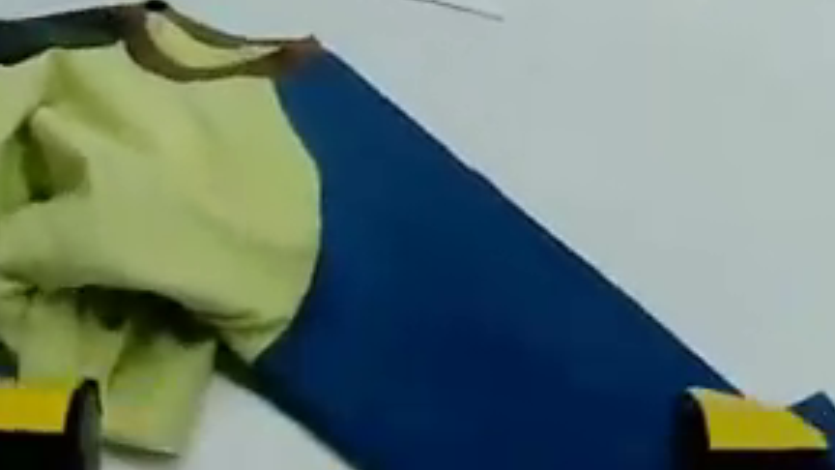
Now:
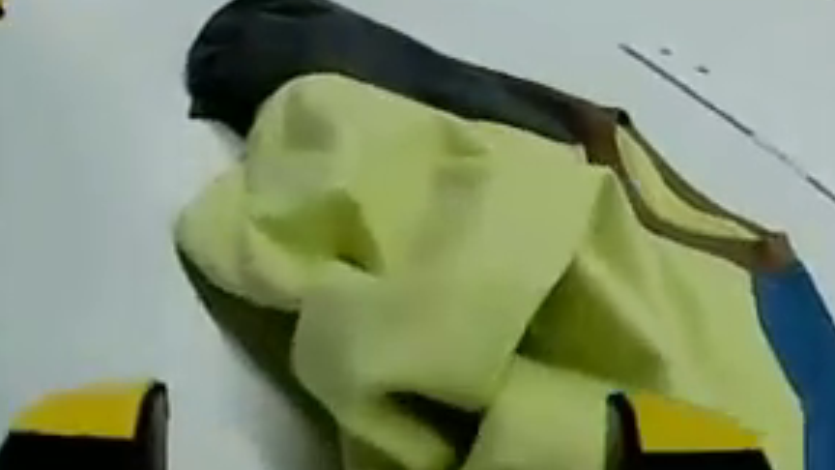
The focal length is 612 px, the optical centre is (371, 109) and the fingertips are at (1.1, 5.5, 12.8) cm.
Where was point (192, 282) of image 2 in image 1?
out of view
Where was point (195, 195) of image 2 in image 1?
out of view
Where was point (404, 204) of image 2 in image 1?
out of view
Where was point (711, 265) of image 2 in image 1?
[233, 86]
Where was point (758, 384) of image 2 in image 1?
[277, 160]
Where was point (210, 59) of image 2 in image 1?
out of view
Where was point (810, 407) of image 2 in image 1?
[327, 159]
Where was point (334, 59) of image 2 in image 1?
out of view
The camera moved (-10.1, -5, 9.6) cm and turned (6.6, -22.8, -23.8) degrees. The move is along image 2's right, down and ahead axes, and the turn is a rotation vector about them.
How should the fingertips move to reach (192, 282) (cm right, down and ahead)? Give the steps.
Match in image 1: out of view, so can't triangulate
Estimated depth ≈ 22.0 cm
Right of the camera ≈ -6.8 cm
Down from the camera ≈ 6.6 cm
From the fingertips = (right, down, depth) - fingertips = (-6.8, 6.6, 22.0) - (1.1, 5.5, 12.8) = (-7.9, 1.1, 9.2) cm
Between the fingers? no
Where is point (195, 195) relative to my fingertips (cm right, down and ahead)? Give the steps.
Match in image 1: out of view, so can't triangulate
Estimated depth ≈ 25.8 cm
Right of the camera ≈ -7.7 cm
Down from the camera ≈ 3.8 cm
From the fingertips = (right, down, depth) - fingertips = (-7.7, 3.8, 25.8) - (1.1, 5.5, 12.8) = (-8.8, -1.7, 13.0) cm
Between the fingers? no
